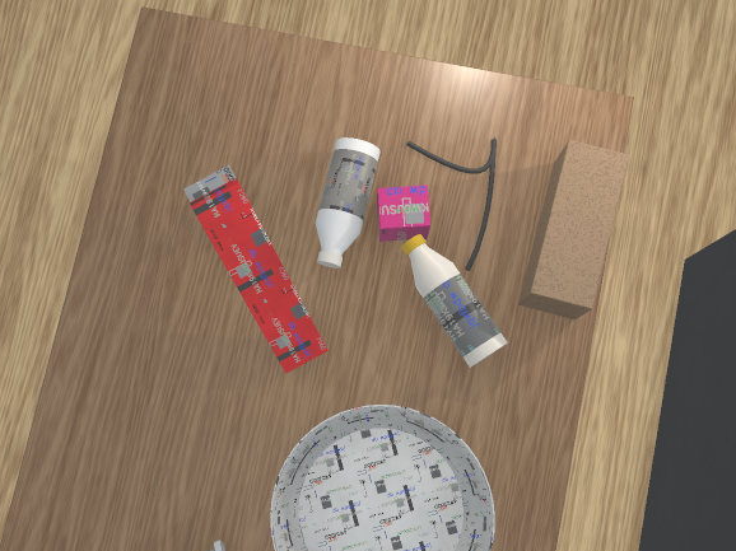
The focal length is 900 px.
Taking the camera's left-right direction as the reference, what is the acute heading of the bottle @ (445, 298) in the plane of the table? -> about 57°
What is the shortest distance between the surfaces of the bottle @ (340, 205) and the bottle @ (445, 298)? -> about 5.4 cm
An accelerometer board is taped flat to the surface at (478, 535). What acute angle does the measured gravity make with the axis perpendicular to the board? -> about 76°
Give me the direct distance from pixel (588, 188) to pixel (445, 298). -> about 21.2 cm
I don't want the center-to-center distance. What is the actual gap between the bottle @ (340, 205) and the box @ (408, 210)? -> about 1.0 cm
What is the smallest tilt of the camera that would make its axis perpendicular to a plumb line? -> about 79°
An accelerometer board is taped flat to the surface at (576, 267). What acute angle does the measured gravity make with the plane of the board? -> about 90°
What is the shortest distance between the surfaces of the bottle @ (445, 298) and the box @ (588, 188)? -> about 4.4 cm
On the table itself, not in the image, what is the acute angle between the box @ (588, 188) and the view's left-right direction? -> about 75°
